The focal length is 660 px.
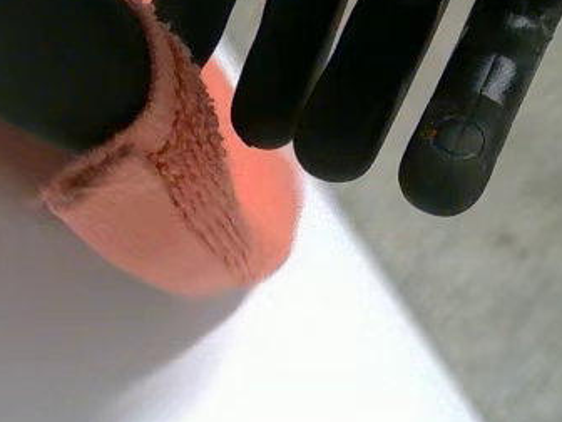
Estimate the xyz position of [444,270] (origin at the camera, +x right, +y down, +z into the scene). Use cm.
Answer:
(14.1, 5.1, 58.4)

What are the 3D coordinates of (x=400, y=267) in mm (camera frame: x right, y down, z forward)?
(106, 50, 596)

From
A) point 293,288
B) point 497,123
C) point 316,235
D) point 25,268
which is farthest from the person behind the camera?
point 316,235

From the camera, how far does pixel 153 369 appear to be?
25.8 centimetres

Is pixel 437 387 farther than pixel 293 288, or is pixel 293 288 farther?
pixel 437 387

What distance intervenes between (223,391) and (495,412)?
37.7cm

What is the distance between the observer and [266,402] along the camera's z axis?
0.31 m

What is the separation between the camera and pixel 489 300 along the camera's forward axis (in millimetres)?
575

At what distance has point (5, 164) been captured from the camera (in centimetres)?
25.0

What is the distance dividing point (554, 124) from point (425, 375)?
0.741 feet

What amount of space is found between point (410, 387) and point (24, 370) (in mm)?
341

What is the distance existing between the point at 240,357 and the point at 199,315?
2.9 centimetres

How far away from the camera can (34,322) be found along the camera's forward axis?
22.0cm

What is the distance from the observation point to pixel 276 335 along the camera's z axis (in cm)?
36.1

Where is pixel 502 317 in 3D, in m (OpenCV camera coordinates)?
(0.188, 0.090, 0.573)

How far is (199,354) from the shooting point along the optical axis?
0.29 m

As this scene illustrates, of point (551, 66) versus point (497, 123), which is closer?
point (497, 123)

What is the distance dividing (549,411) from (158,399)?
1.413 feet

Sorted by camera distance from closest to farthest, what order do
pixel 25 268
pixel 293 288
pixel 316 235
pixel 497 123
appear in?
pixel 497 123, pixel 25 268, pixel 293 288, pixel 316 235

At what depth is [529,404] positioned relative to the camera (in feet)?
1.89

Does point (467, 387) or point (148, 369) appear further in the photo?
point (467, 387)

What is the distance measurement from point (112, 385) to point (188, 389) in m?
0.04

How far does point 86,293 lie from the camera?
25.0 cm
